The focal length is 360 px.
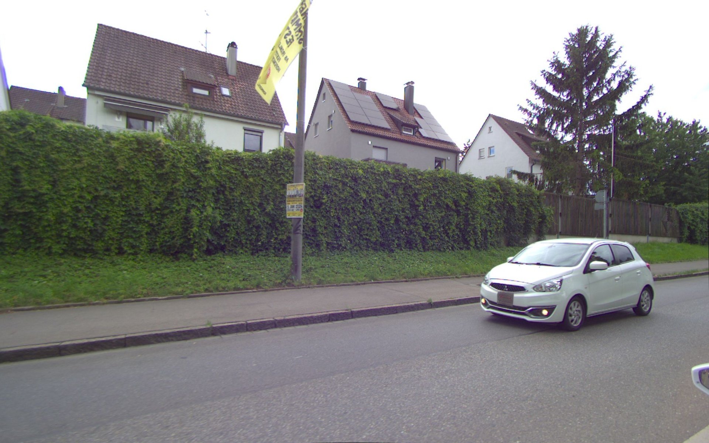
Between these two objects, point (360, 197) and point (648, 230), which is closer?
point (360, 197)

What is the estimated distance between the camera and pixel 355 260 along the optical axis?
11086 mm

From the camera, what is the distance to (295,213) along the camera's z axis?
9.16 meters

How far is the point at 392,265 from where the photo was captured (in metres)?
11.2

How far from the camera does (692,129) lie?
31.4 meters

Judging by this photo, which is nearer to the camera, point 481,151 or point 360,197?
point 360,197

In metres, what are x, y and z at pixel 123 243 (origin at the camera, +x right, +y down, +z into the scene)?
(-5.66, 0.46, 8.82)

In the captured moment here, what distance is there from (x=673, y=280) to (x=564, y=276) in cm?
898

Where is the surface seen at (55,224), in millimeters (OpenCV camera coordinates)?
(-6868, 12, 8263)

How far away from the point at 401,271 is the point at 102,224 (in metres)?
7.89

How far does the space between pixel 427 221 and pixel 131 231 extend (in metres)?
9.47

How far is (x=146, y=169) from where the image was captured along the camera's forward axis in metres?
9.27

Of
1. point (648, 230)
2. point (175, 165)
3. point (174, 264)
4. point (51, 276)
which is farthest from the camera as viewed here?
point (648, 230)

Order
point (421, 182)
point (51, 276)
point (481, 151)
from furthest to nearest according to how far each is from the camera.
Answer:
point (481, 151) → point (421, 182) → point (51, 276)

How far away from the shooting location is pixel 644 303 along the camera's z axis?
24.4 ft

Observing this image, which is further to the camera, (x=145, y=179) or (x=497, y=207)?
(x=497, y=207)

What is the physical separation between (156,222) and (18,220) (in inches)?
104

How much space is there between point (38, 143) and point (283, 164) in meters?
5.72

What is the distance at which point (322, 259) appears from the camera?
10.6m

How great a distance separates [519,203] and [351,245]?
30.8ft

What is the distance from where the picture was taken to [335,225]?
11698 mm

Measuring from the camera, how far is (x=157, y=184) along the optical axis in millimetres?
9360

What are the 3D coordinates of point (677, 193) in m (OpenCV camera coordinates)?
(28.02, -2.59, 31.86)
